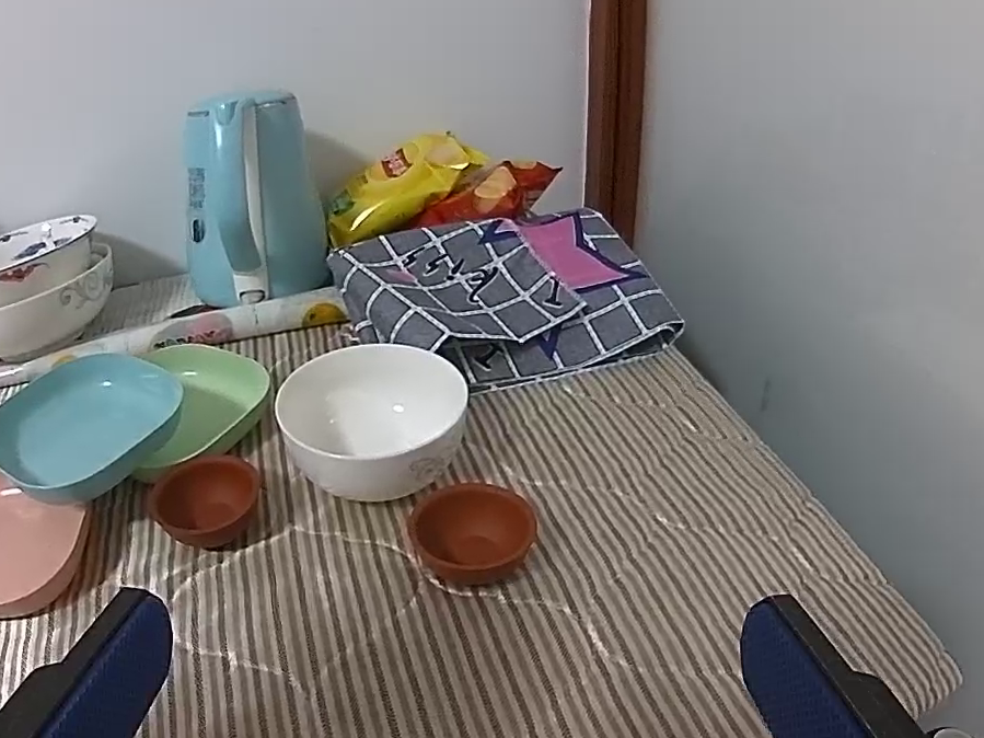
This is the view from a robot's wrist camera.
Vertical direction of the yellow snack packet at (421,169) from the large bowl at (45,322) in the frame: up
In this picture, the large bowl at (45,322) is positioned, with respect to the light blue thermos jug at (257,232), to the left.
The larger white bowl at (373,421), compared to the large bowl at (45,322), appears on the right side in the image.
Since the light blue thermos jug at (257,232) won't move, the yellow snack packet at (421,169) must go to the left in the image to meet it.
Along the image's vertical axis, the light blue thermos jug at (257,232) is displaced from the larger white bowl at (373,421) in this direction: up.
